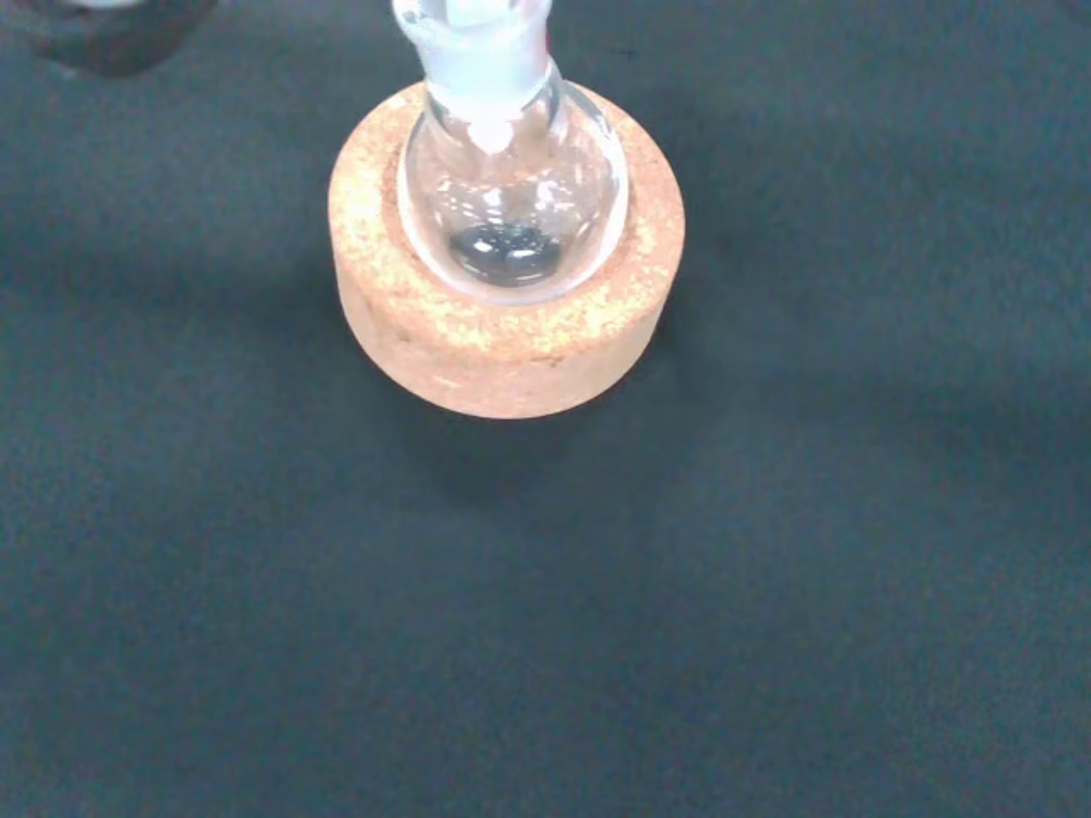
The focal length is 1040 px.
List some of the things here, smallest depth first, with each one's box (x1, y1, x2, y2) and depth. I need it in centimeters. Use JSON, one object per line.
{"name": "clear glass flask", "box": [392, 0, 629, 303], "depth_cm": 20.2}
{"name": "cork ring stand", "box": [329, 84, 685, 419], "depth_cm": 20.4}
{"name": "dark round object", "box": [14, 0, 218, 78], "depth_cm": 26.0}

